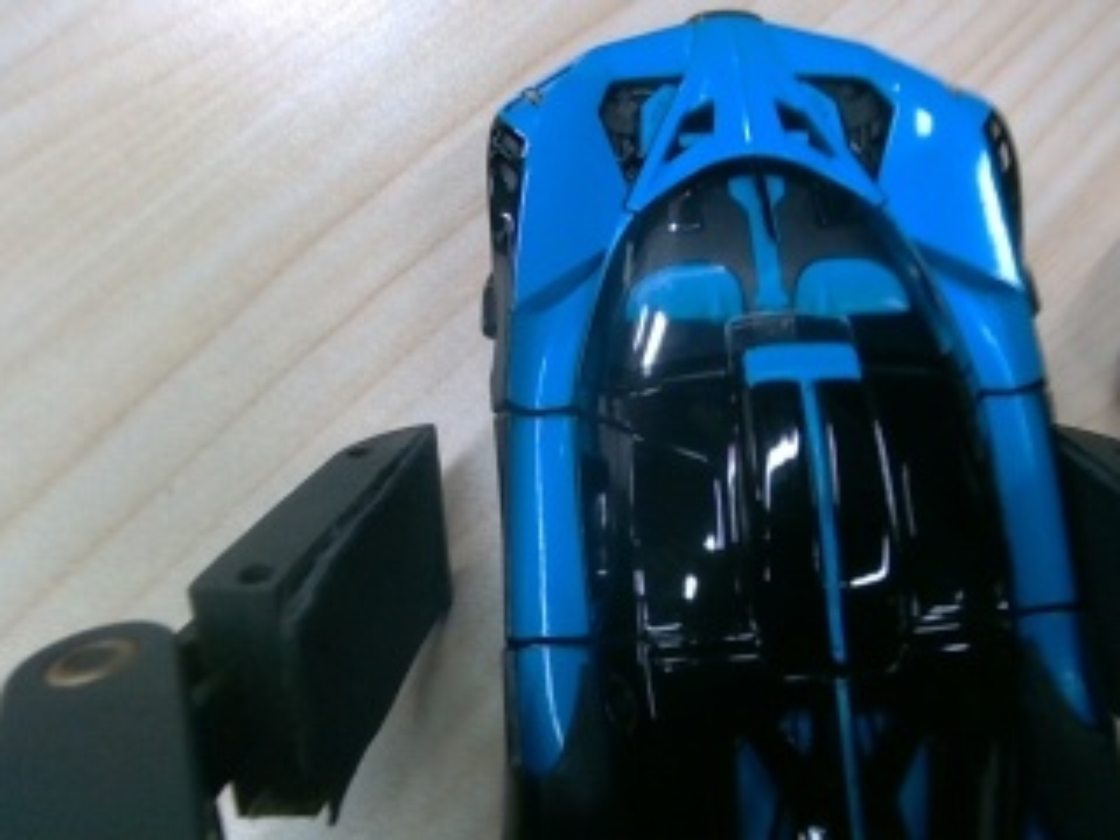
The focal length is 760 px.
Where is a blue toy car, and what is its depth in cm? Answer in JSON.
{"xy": [796, 603], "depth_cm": 6.6}
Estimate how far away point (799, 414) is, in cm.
7.0
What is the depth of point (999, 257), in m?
0.087
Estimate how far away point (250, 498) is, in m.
0.104
